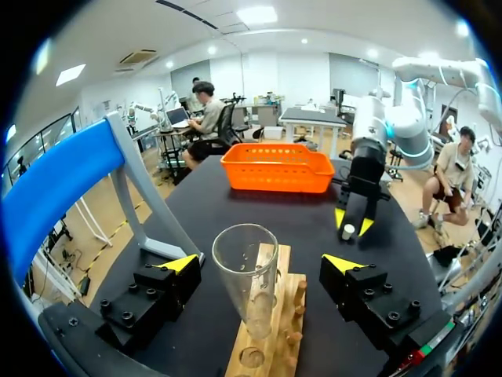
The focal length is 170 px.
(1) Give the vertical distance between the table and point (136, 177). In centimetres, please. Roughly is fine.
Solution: 18 centimetres
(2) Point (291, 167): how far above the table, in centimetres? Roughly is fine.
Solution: 8 centimetres
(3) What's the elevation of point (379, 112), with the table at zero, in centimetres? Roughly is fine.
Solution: 23 centimetres
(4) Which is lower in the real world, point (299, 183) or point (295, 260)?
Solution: Point (295, 260)
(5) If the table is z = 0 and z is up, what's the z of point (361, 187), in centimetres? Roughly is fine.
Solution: 8 centimetres
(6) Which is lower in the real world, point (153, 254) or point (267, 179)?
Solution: Point (153, 254)
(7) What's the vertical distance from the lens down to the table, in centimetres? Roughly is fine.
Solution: 25 centimetres
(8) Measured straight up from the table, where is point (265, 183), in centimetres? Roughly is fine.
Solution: 3 centimetres
